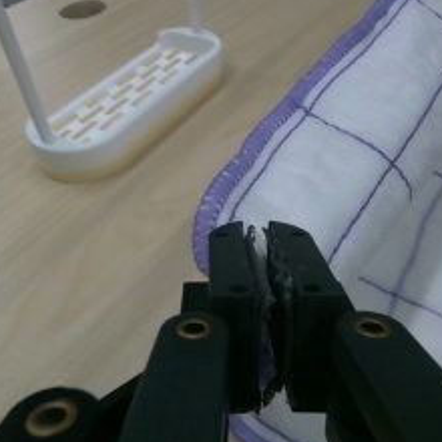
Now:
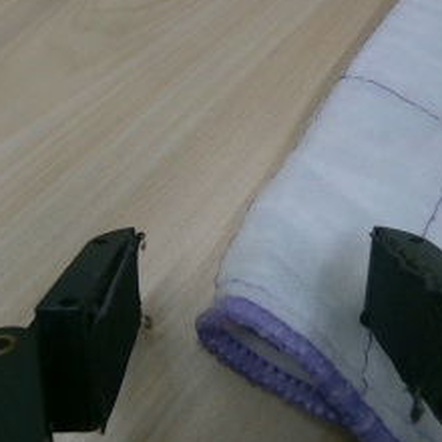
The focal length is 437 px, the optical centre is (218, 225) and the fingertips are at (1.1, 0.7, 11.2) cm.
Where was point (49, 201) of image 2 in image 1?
[129, 349]
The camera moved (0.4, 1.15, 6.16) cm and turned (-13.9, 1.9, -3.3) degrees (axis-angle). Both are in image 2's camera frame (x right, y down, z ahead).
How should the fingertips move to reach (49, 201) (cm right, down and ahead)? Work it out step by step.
Same point in image 1: (129, 349)
Lens distortion: small
With the camera's turn undone = (129, 349) rotated by (13.9, -1.9, 3.3) degrees = (113, 235)
Disparity in x = 113 − 49 = 64 px
Pixels from centre = 113 − 218 = -105 px
Depth = (focal length × move right − pixels from centre × move ahead) / disparity = (437 × 0.4 − (-105) × 6.16) / 64 = (174.8 − (-646.8)) / 64 = 821.6 / 64 = 12.8 cm
Right of the camera = (x − centre x) × depth / focal length = (49 − 218) × 12.8 / 437 = -5.0 cm
Down from the camera = (y − centre y) × depth / focal length = (201 − 225) × 12.8 / 437 = -0.7 cm
From the fingertips = (right, down, depth) − fingertips = (-5.0, -0.7, 12.8) − (1.1, 0.7, 11.2) = (-6.1, -1.4, 1.6) cm
Between the fingers? no
